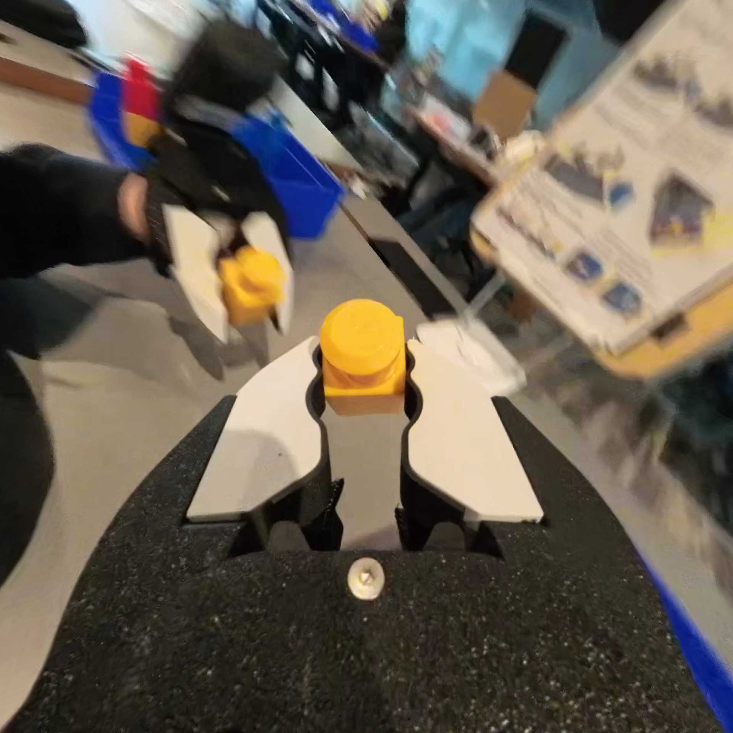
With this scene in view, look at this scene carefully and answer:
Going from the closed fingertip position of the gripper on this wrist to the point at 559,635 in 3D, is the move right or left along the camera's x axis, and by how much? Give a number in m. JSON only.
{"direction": "right", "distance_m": 0.027}

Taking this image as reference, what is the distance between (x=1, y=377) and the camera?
23.9 centimetres

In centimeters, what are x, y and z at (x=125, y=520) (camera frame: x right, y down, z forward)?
(-4.7, 3.0, 6.0)

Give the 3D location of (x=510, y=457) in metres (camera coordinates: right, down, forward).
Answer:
(0.034, 0.022, 0.073)

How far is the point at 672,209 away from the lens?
381 millimetres

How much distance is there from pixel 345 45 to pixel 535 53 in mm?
1968

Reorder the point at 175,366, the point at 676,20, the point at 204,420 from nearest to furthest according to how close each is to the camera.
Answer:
1. the point at 204,420
2. the point at 175,366
3. the point at 676,20

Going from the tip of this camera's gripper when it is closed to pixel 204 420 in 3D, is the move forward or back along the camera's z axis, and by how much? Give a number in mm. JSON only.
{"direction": "back", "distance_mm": 59}

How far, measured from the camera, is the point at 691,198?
0.372 metres

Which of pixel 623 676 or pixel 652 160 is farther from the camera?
pixel 652 160

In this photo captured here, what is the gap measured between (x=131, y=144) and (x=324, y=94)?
13.148 ft

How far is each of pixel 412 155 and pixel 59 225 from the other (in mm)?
5497

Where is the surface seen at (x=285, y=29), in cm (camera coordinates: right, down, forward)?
(-88.5, -367.6, 335.5)

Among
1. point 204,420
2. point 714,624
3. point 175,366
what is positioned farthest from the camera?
point 714,624

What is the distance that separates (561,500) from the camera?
2.51 inches

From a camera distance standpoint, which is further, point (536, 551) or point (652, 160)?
point (652, 160)

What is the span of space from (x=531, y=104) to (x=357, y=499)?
2.133 m

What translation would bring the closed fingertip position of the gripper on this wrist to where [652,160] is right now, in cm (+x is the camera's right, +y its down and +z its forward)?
(35.9, -24.8, 24.3)

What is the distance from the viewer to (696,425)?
2876mm

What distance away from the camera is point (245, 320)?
23.1 centimetres

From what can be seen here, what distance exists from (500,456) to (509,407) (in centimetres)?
2.0

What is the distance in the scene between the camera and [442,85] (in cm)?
413.7

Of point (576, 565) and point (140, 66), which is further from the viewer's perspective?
point (140, 66)

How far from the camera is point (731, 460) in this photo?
224.5 cm

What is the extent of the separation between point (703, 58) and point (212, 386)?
0.661 meters

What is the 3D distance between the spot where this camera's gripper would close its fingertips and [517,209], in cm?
45.5

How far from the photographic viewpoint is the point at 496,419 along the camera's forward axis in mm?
84
